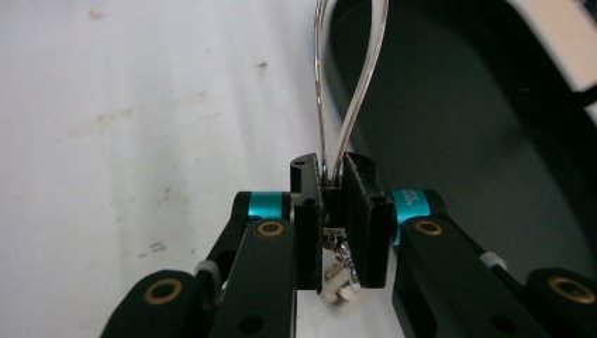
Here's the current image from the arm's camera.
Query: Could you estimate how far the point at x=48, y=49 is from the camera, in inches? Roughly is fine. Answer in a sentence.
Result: The distance from the camera to the point at x=48, y=49 is 8 inches.
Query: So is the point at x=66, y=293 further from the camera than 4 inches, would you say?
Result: Yep.
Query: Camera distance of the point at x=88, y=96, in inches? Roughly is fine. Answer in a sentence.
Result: Measured from the camera, the point at x=88, y=96 is 8 inches away.
